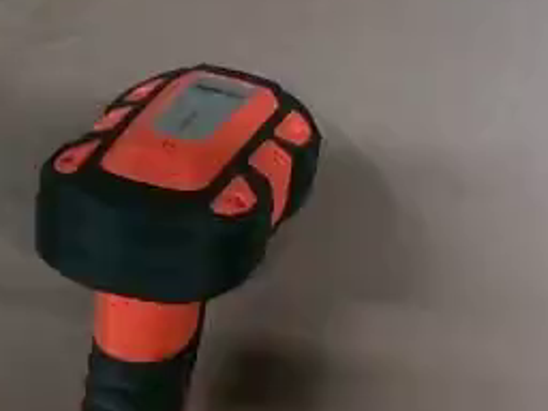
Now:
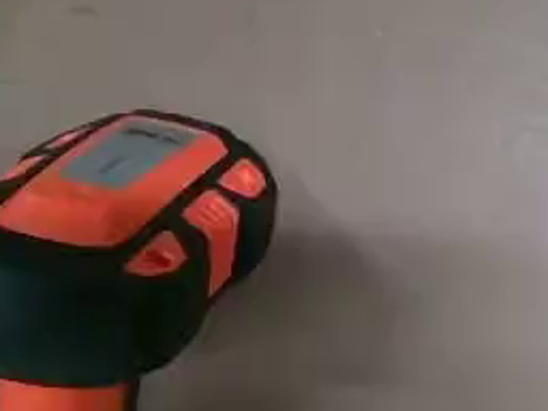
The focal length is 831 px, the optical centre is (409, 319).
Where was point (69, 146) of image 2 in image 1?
[149, 99]
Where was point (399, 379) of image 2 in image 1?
[418, 301]
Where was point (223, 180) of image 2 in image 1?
[278, 131]
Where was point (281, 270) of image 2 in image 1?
[320, 206]
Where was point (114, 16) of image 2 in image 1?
out of view
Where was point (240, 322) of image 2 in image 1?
[285, 249]
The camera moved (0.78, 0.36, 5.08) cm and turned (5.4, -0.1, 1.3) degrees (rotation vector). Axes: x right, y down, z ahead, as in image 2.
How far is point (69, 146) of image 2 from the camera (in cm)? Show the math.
Match in image 1: (149, 99)
Lens distortion: small
Without the rotation = (149, 99) rotated by (-5.4, 0.1, -1.3) degrees = (152, 187)
Shift in x = 152 - 69 = 83 px
Pixels from centre = 152 - 409 = -257 px
Depth = (focal length * move right - pixels from centre * move ahead) / shift = (831 * 0.78 - (-257) * 5.08) / 83 = (648.18 - (-1305.56)) / 83 = 1953.74 / 83 = 23.5 cm
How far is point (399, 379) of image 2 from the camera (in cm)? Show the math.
Match in image 1: (418, 301)
Lens distortion: small
Without the rotation = (418, 301) rotated by (-5.4, 0.1, -1.3) degrees = (420, 379)
Shift in x = 420 - 399 = 21 px
Pixels from centre = 420 - 409 = 11 px
Depth = (focal length * move right - pixels from centre * move ahead) / shift = (831 * 0.78 - 11 * 5.08) / 21 = (648.18 - 55.88) / 21 = 592.3 / 21 = 28.2 cm
